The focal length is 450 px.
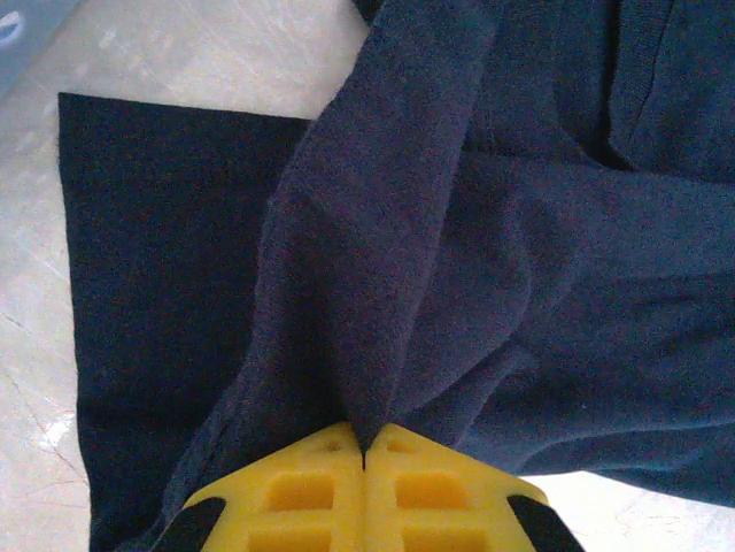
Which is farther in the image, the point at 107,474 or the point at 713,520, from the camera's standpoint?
the point at 713,520

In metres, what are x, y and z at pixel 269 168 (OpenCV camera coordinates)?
(-0.028, -0.033, 0.138)

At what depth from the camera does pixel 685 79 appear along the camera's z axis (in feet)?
0.52

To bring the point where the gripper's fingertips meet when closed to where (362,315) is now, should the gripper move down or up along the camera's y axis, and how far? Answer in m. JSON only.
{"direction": "up", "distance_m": 0.027}

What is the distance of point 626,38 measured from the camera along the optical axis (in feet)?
0.49

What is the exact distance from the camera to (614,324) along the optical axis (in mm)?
172

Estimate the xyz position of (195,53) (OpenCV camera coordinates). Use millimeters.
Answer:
(-48, -66, 131)

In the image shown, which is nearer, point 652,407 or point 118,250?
point 118,250

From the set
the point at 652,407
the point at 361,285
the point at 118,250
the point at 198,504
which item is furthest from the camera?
the point at 652,407

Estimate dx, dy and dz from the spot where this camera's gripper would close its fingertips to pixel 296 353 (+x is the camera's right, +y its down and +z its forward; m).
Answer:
(-0.015, -0.019, 0.005)

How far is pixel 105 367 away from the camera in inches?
5.39

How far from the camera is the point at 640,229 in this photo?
0.16 m

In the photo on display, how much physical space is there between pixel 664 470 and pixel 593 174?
147 mm

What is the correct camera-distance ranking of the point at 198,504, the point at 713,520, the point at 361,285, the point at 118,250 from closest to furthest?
the point at 198,504 → the point at 361,285 → the point at 118,250 → the point at 713,520

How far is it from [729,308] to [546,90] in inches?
4.73

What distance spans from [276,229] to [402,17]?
65mm

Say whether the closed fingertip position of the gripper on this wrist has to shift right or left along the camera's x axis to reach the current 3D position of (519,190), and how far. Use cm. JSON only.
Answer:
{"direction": "right", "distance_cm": 5.0}

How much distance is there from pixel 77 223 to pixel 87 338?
35 mm

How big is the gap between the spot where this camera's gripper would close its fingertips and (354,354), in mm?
19

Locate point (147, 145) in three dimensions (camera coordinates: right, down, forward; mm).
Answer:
(-63, -39, 132)

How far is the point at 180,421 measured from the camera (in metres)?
0.14

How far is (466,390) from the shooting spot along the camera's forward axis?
15.0cm

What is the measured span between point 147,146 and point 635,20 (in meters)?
0.17

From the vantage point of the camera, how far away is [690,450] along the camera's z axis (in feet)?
0.65

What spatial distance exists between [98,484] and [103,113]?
113 millimetres

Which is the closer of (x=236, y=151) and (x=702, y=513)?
(x=236, y=151)

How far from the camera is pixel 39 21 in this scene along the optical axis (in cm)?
12.1
